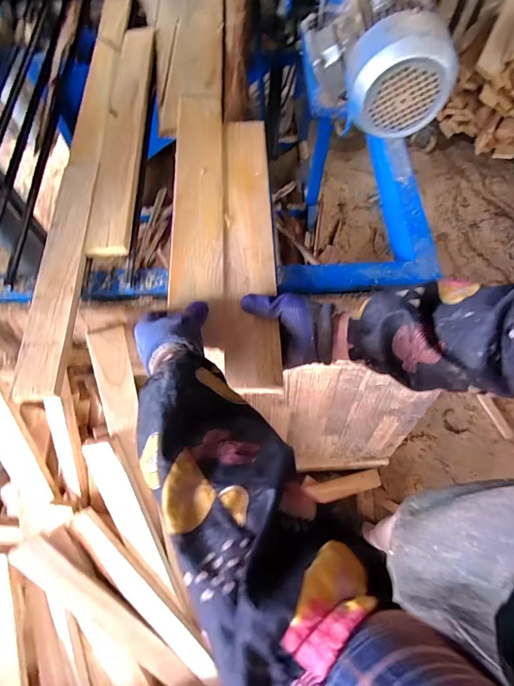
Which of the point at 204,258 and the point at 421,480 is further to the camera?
the point at 421,480

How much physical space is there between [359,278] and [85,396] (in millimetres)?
510

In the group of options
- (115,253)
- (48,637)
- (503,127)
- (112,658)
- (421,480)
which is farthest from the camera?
(503,127)

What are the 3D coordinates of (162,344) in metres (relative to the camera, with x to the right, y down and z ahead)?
(-0.100, 0.002, 0.391)

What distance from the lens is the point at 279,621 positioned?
0.170 metres

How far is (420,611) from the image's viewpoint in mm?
545

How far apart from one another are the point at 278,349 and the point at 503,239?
5.090ft

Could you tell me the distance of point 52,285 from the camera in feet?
1.685

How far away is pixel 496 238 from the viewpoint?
1575mm

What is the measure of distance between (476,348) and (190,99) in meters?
0.628

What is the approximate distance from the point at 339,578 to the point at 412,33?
610 millimetres

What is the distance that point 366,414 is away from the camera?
0.873 m

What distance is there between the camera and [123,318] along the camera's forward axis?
564 millimetres

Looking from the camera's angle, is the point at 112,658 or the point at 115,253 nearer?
the point at 115,253

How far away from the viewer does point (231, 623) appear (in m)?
0.189

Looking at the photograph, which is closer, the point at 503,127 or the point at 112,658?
the point at 112,658

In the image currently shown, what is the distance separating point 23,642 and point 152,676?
11.29 inches

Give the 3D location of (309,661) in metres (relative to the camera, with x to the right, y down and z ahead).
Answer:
(0.023, 0.139, 0.163)

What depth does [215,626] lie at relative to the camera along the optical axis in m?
0.191

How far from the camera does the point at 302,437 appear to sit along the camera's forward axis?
941mm

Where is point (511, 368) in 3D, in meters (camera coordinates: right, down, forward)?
(0.236, 0.023, 0.345)

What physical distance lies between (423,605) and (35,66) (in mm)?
1405

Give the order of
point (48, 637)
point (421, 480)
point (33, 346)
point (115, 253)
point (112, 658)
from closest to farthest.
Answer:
point (33, 346) < point (115, 253) < point (112, 658) < point (48, 637) < point (421, 480)
